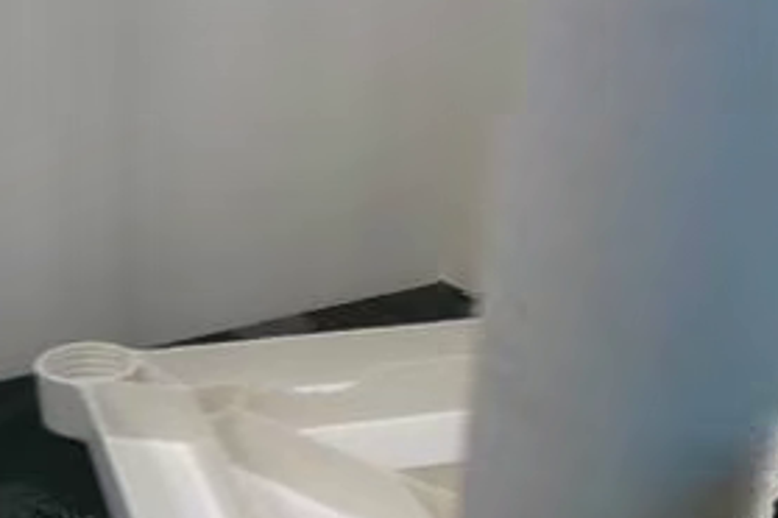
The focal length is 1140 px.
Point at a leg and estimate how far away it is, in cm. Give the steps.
Location: (628, 399)
Endpoints: (473, 406), (770, 438)
Span in the image = sqrt((770 - 473)^2 + (438 - 406)^2) = 299 px
Real span: about 2.7 cm
Depth = focal length * real span / span in the image = 1140 * 2.7 / 299 = 10.3 cm
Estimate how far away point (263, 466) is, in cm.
56.8
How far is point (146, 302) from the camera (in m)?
0.733
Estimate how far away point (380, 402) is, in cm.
60.7
